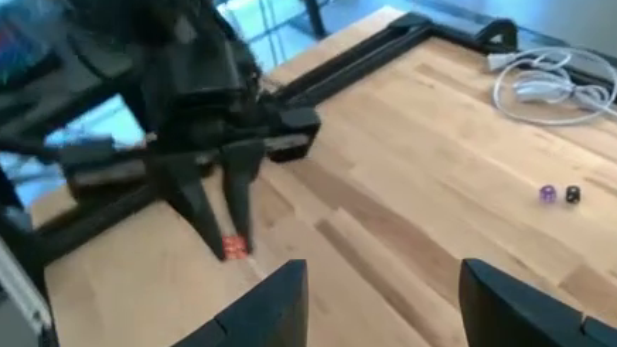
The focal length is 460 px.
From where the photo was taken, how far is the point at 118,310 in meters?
0.57

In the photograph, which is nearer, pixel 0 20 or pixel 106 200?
pixel 106 200

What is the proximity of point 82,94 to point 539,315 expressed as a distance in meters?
1.00

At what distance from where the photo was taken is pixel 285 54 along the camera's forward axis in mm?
2855

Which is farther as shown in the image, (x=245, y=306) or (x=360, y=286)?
(x=360, y=286)

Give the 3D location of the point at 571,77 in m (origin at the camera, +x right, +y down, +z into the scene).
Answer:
(0.362, -0.133, 0.608)

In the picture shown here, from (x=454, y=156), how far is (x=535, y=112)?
13.2 cm

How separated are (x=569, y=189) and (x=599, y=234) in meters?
0.06

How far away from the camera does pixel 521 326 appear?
0.07 meters

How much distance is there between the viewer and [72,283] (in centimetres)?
63.1

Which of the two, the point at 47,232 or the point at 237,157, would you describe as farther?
the point at 47,232

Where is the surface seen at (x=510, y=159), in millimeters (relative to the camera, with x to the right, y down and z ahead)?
(255, -18, 561)

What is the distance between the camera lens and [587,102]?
57.3 cm

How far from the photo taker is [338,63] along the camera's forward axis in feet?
2.71

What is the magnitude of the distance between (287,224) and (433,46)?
44.0cm

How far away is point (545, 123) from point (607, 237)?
0.19 meters

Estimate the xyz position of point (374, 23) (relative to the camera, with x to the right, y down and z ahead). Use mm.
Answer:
(134, -298, 923)

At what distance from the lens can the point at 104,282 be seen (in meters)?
0.61

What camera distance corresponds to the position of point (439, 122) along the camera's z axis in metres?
0.65

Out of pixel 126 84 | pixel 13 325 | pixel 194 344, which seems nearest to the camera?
pixel 194 344

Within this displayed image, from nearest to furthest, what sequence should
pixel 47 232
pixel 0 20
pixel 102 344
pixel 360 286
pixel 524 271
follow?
pixel 524 271, pixel 360 286, pixel 102 344, pixel 47 232, pixel 0 20

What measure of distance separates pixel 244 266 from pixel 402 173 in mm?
234

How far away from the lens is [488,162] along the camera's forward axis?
568 millimetres
